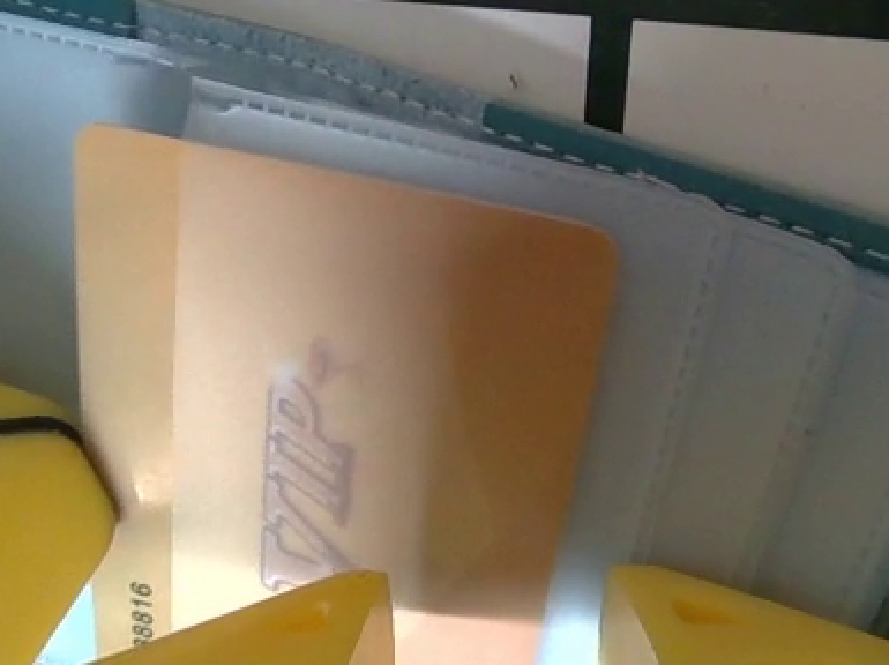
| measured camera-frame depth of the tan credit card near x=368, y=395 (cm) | 9.1 |
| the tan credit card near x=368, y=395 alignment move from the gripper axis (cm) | 1.3 to the left, 2.1 up |
